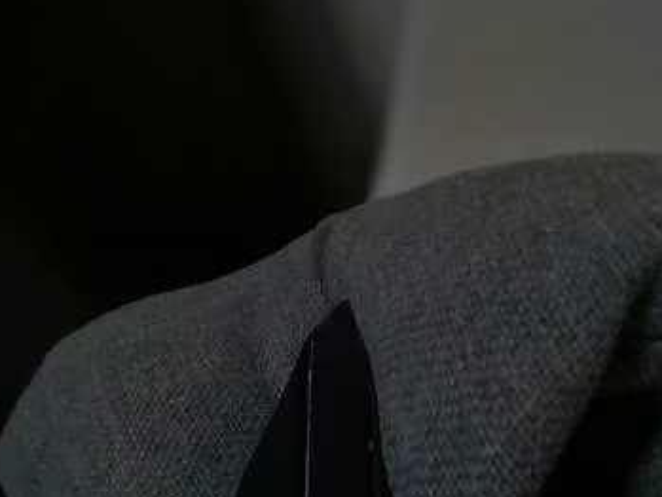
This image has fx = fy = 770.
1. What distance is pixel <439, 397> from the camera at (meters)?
0.074
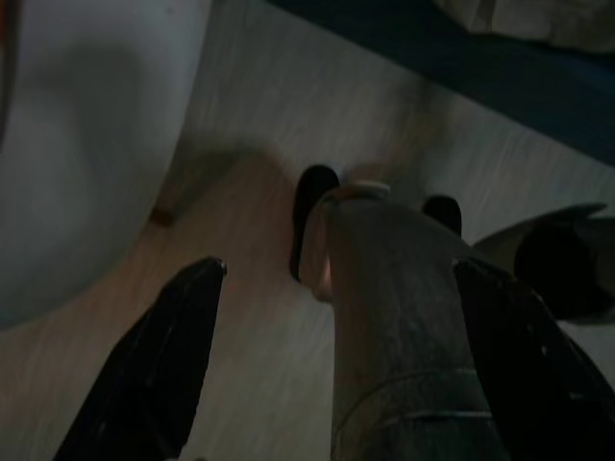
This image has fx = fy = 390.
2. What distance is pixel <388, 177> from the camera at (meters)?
0.649
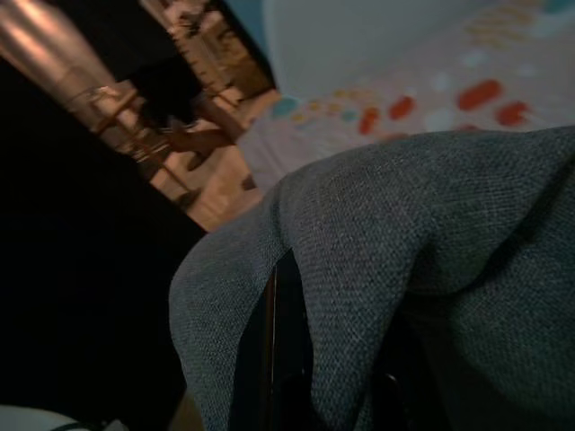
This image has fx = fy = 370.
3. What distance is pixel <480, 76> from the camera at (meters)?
0.345
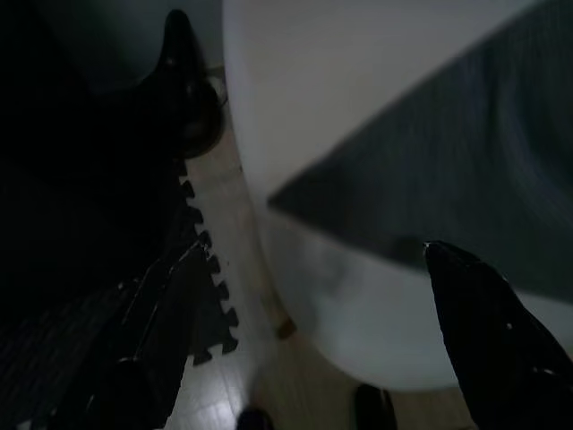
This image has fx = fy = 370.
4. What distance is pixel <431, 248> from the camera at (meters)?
0.109
